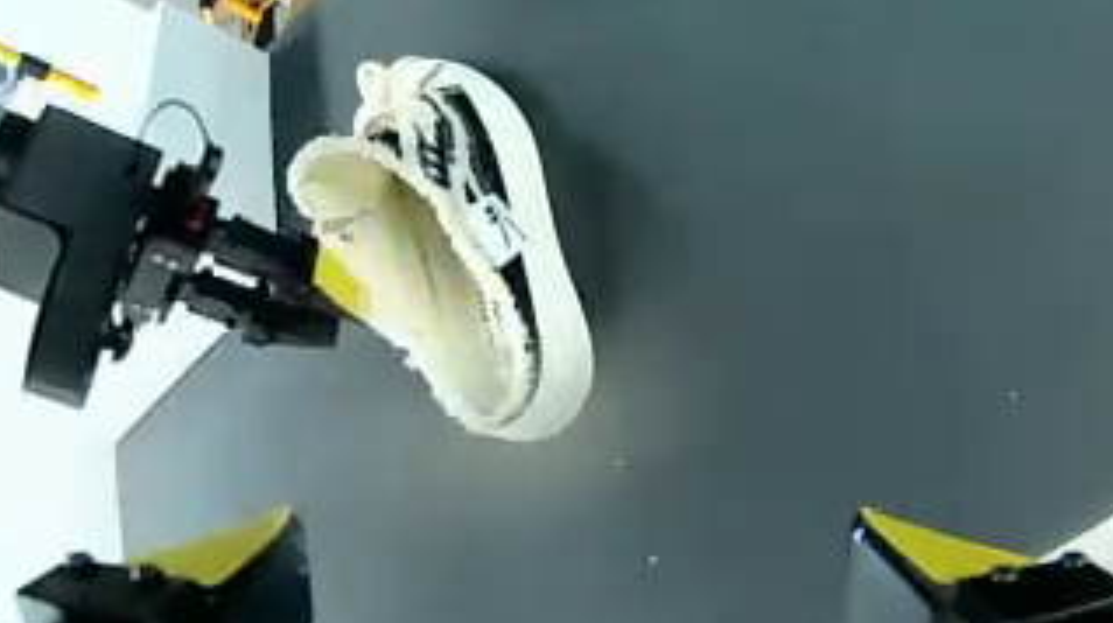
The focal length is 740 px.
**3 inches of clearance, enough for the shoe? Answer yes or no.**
no

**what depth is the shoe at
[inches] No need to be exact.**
around 15 inches

